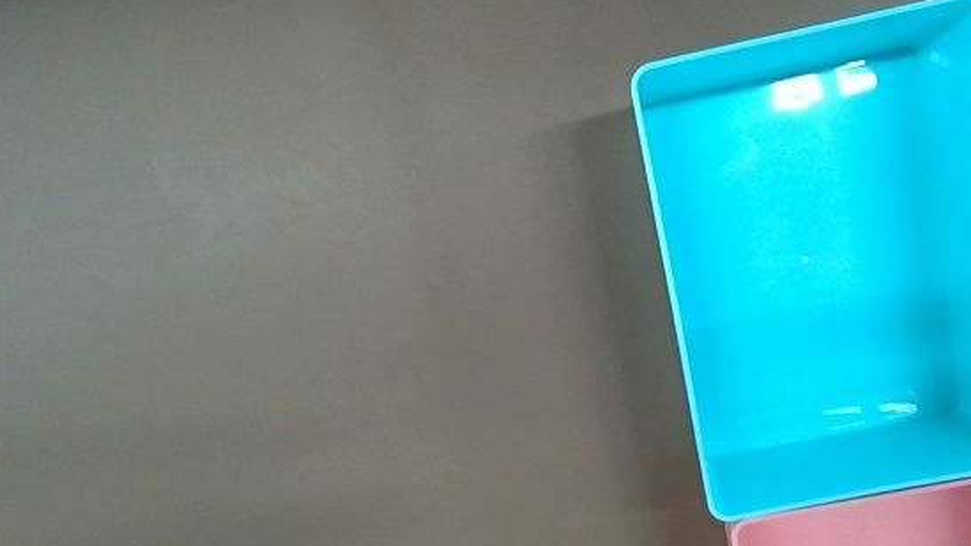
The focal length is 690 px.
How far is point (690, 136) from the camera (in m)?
0.542
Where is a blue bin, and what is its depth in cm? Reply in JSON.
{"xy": [833, 165], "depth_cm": 54.1}
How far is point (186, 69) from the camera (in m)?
0.547
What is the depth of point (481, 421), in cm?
58.3
